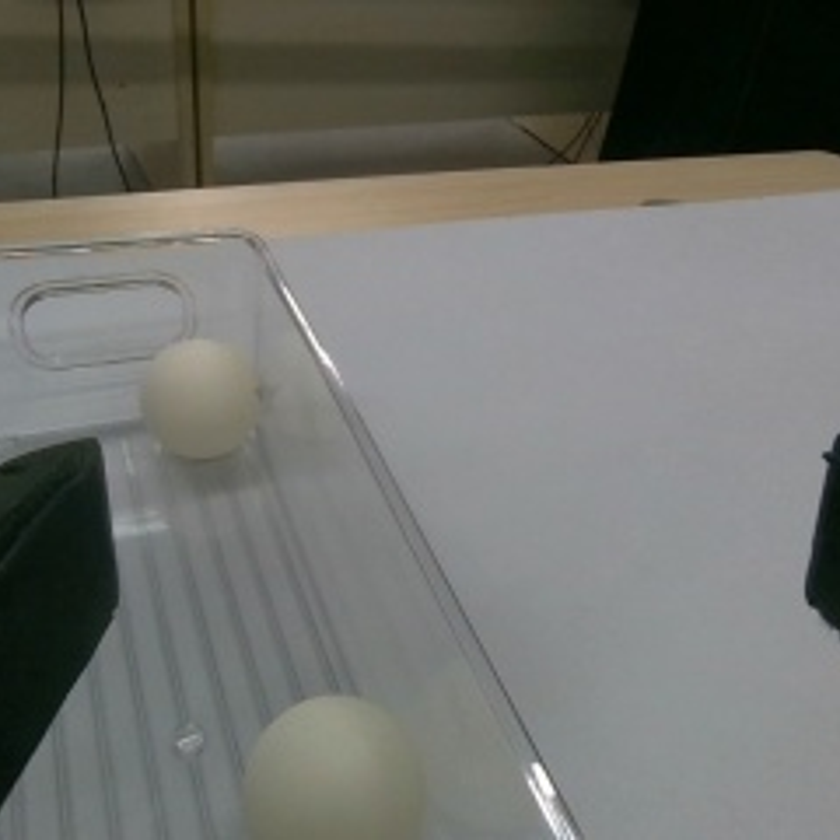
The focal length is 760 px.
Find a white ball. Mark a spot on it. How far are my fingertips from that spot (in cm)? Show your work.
Where the fingertips would meet: pixel (454, 463), depth ≈ 11.2 cm
White ball: pixel (201, 386), depth ≈ 24.2 cm
Forward = object depth − fingertip depth = 24.2 − 11.2 = 13.0 cm
Right of the fingertips ≈ -6.8 cm
Down from the fingertips ≈ -1.7 cm
Total distance = √(forward² + right² + down²) = √(13.0² + (-6.8)² + (-1.7)²) = 14.8 cm
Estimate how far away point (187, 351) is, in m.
0.246
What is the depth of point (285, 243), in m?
0.380
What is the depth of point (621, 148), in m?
1.410
